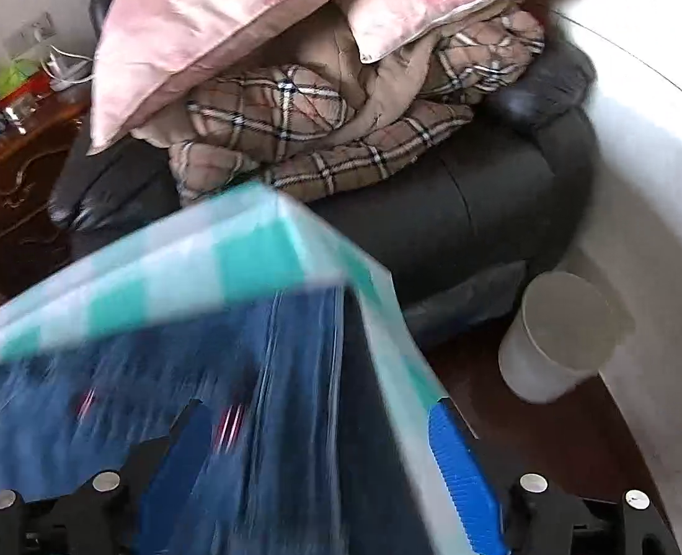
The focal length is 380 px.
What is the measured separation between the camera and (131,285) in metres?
0.255

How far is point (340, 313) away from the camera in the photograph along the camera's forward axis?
201 millimetres

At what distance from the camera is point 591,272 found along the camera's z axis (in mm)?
706

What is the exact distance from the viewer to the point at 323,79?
1.390ft

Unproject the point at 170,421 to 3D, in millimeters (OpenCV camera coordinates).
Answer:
(-92, 77, 181)

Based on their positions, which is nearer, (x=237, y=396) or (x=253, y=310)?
(x=237, y=396)

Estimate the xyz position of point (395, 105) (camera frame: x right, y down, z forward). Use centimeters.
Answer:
(7.1, -22.0, 45.2)

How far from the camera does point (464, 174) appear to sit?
20.17 inches

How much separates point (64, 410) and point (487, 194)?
1.796 feet

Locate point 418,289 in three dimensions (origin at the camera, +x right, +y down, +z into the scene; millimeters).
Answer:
(120, 18, 583)

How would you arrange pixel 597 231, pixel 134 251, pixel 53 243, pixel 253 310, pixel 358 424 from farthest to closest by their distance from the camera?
pixel 53 243
pixel 597 231
pixel 134 251
pixel 253 310
pixel 358 424

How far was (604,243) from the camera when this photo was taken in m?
0.645

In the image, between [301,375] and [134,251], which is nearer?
[301,375]

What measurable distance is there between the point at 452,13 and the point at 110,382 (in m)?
0.511

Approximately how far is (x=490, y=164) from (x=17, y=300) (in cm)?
61.4

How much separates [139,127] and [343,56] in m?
0.257

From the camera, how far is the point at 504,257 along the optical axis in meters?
0.603

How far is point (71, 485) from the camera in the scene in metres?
0.160

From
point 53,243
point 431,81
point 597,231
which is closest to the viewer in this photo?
point 431,81

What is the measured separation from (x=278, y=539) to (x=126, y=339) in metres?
0.160

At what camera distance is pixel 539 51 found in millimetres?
450

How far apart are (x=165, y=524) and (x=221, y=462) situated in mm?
105

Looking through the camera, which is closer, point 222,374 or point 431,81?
point 222,374
